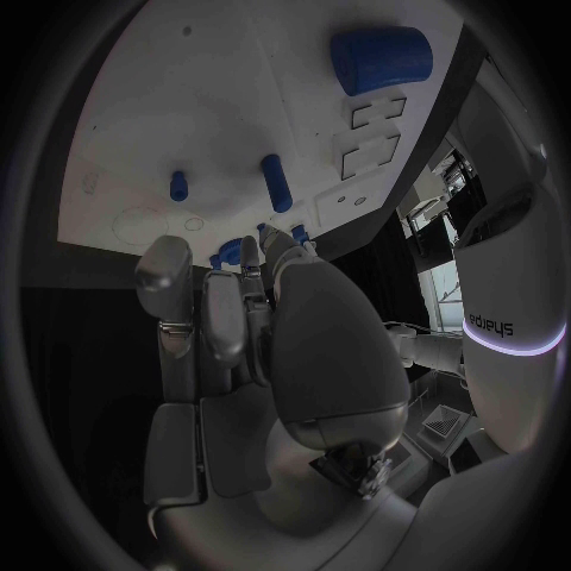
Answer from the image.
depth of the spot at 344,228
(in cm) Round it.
Around 39 centimetres.
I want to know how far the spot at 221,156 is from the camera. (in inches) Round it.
Estimated at 4 inches.
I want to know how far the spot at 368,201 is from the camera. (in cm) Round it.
Roughly 27 centimetres.
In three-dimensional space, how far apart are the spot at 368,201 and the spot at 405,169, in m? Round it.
I get 0.09 metres.
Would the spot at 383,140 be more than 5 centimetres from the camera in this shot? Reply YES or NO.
YES
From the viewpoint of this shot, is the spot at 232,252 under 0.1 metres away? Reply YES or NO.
NO
